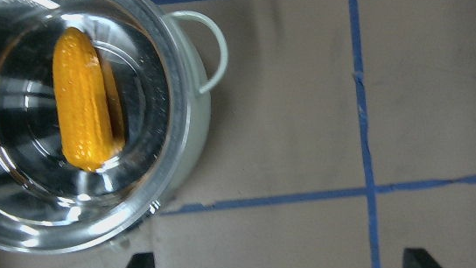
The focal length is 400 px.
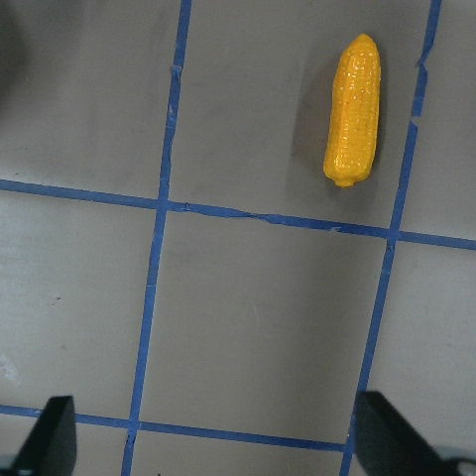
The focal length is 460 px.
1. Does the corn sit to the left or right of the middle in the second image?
Right.
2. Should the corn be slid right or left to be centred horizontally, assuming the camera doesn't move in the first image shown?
Right.
